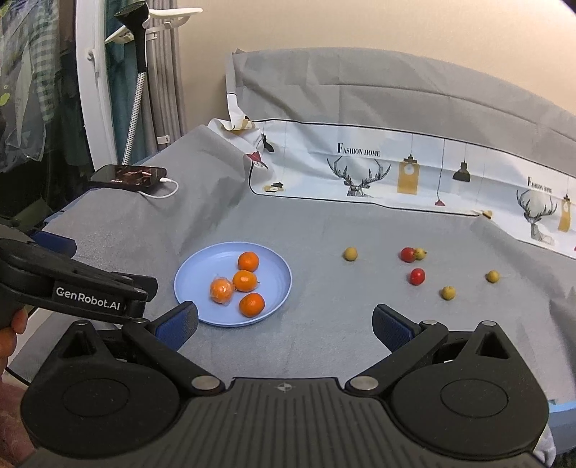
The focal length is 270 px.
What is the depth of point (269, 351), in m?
0.361
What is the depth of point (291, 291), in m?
0.461
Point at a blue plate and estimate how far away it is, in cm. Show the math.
Pixel: (194, 291)
Endpoints: (173, 284), (292, 284)
Span in pixels = 292 - 173 = 119 px
Physical span ≈ 20.0 cm
Distance = focal length · physical span / span in pixels = 270 · 20.0 / 119 = 45.4 cm
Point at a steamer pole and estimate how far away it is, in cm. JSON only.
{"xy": [139, 89], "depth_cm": 69.4}
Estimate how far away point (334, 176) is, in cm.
79.4
